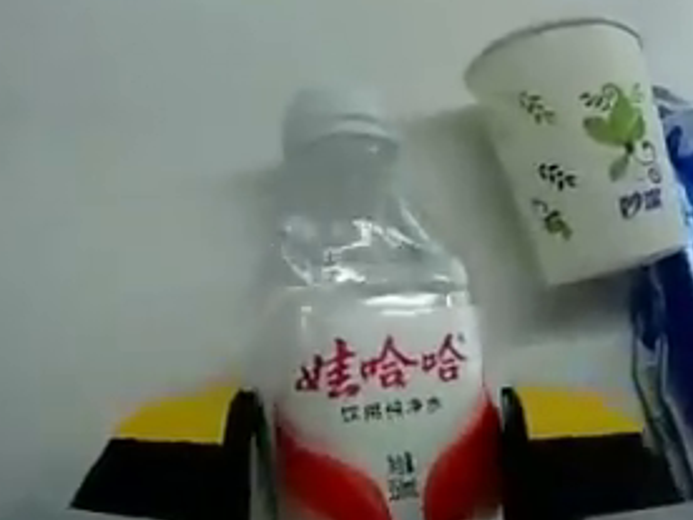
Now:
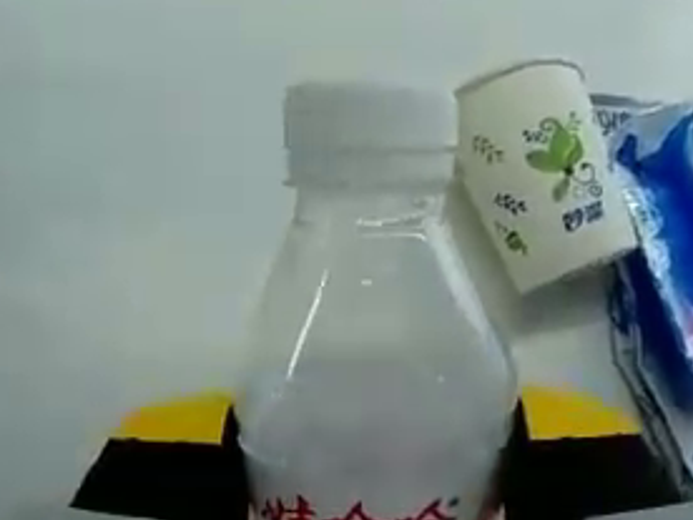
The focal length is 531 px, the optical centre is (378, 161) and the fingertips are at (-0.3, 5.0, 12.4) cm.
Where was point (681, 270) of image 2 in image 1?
out of view
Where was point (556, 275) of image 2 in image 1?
[598, 268]
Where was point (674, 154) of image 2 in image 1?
out of view
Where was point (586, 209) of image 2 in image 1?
[645, 195]
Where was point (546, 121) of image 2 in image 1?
[607, 87]
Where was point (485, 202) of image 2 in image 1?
[524, 172]
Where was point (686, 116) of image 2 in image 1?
out of view
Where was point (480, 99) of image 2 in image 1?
[531, 50]
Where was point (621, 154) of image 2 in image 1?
[667, 145]
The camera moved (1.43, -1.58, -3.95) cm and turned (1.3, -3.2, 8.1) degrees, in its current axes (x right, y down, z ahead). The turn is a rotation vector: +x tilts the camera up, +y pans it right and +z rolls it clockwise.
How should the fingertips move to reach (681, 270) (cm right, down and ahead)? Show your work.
Same point in image 1: out of view, so can't triangulate
Depth ≈ 20.4 cm
Right of the camera ≈ 13.5 cm
Down from the camera ≈ 4.8 cm
From the fingertips = (right, down, depth) − fingertips = (13.5, 4.8, 20.4) − (-0.3, 5.0, 12.4) = (13.8, -0.2, 8.0) cm
Is that point where the fingertips would close? no
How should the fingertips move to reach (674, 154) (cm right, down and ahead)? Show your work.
Same point in image 1: out of view, so can't triangulate
Depth ≈ 23.1 cm
Right of the camera ≈ 14.5 cm
Down from the camera ≈ -0.3 cm
From the fingertips = (right, down, depth) − fingertips = (14.5, -0.3, 23.1) − (-0.3, 5.0, 12.4) = (14.8, -5.3, 10.7) cm
Is that point where the fingertips would close? no
